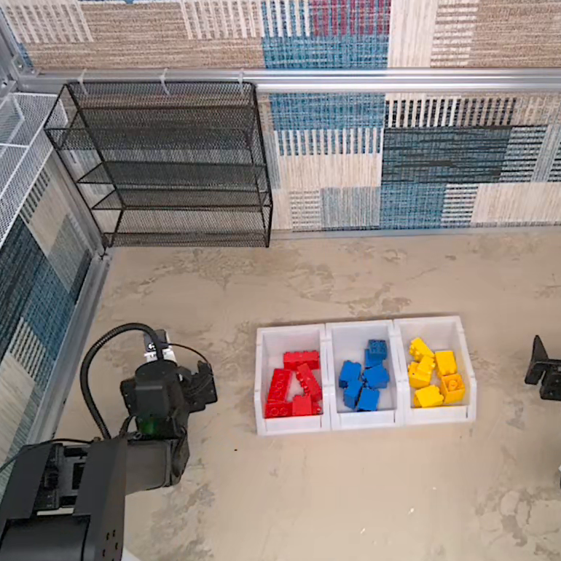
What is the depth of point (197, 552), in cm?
82.1
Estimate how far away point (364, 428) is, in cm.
91.8
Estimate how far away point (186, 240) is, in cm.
123.8
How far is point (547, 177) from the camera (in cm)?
116.6
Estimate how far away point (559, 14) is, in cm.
89.8
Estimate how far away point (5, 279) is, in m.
0.934
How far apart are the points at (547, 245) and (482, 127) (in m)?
0.312
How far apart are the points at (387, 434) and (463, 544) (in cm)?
20.4
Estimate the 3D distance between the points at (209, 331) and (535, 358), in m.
0.603
